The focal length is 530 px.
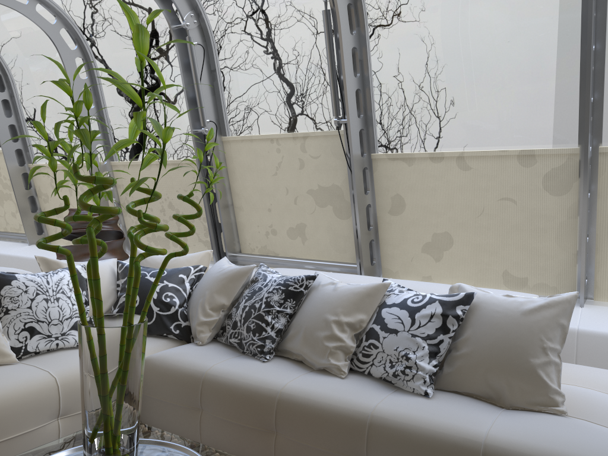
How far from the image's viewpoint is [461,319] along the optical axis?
247 centimetres

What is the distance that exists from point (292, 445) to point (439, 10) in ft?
9.51

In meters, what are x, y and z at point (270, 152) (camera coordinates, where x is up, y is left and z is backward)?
(0.66, 0.29, -4.56)

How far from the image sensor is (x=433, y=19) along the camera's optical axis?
361 cm

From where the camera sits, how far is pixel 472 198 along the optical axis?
12.4 feet

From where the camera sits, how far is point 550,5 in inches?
127

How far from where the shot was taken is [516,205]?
3.63 meters

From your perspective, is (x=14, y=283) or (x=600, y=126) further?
(x=600, y=126)

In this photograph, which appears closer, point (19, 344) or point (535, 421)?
point (535, 421)

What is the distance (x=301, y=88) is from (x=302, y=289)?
2012 mm

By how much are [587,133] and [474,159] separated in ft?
2.54

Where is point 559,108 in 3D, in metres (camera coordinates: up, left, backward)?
(0.76, -1.64, -3.37)

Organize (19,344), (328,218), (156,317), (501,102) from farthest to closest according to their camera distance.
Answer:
1. (328,218)
2. (501,102)
3. (156,317)
4. (19,344)

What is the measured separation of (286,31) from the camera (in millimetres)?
4207

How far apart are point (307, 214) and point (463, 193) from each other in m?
1.36

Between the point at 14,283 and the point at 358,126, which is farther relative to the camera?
the point at 358,126

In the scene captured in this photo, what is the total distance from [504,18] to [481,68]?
0.33 m

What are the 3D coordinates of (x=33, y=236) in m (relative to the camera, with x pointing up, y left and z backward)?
(-0.10, 3.41, -6.64)

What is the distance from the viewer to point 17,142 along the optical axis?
21.0 feet

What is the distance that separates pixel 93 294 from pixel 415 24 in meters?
2.97

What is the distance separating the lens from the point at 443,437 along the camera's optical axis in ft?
6.62

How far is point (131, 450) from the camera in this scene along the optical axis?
5.21 feet

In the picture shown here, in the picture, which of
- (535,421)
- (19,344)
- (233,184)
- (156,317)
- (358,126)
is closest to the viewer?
(535,421)
